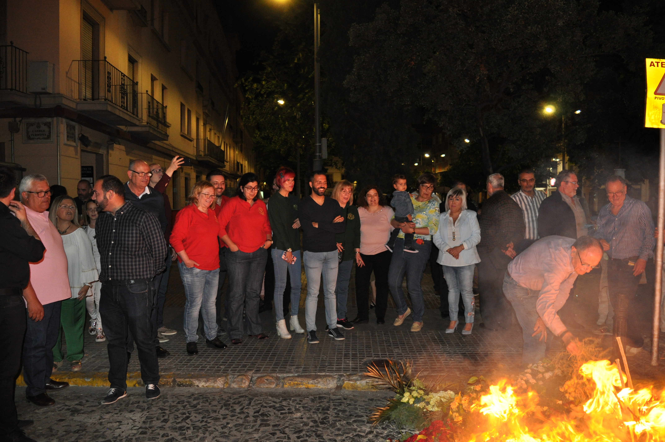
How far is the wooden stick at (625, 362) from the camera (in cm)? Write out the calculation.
Endpoints: (618, 336), (631, 388)
Physical span ≈ 32.1 cm
Span in the image = √((631 - 618)² + (388 - 336)²) = 54 px
Focal length ≈ 470 px
Depth = focal length · physical span / span in the image = 470 · 32.1 / 54 = 279.4 cm
